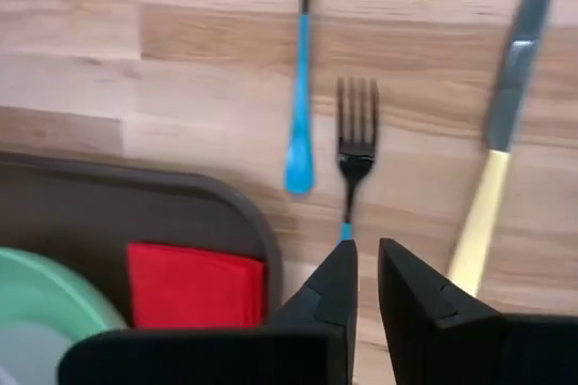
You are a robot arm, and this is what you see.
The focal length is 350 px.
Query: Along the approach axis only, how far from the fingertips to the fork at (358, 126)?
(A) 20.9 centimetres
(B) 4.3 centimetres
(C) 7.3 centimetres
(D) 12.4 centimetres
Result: D
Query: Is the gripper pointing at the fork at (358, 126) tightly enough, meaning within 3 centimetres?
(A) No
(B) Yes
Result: B
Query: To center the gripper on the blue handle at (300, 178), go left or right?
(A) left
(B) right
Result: A
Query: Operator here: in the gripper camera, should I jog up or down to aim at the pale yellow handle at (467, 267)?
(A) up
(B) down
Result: B
